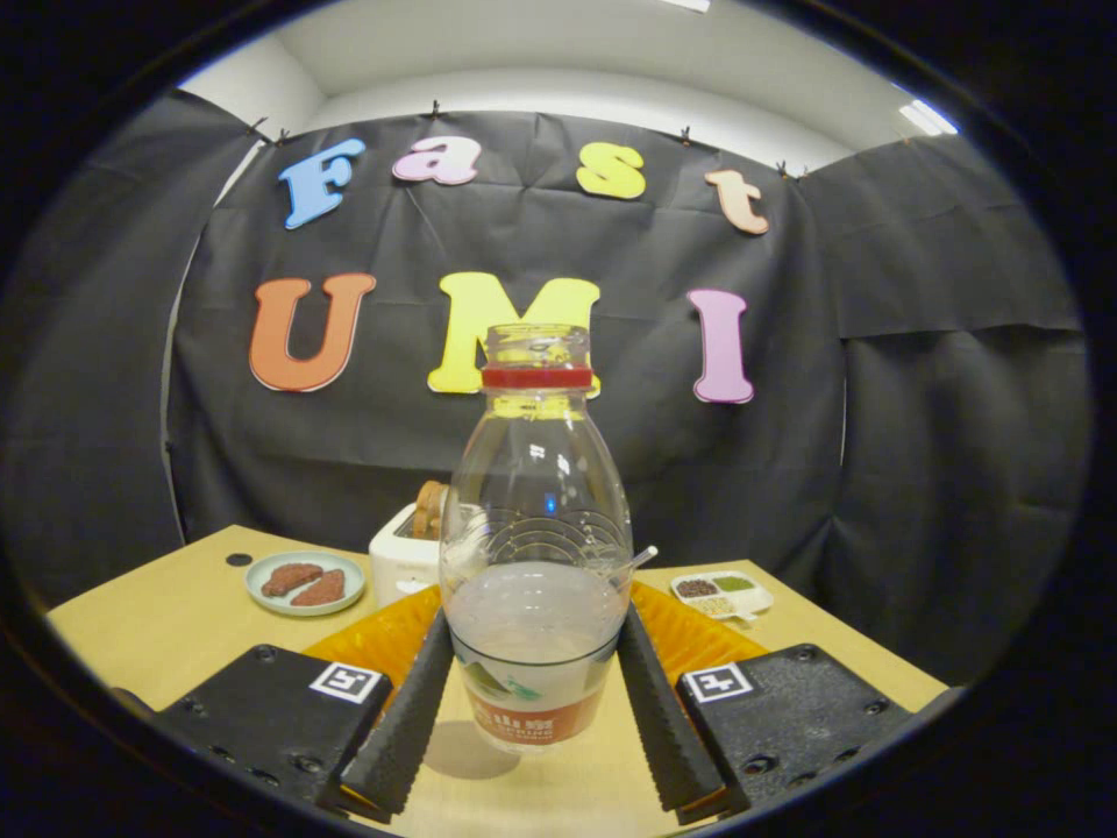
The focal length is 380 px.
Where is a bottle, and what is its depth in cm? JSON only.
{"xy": [533, 531], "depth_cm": 9.2}
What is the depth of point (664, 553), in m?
0.767
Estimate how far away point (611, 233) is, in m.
0.765
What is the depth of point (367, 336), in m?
0.701
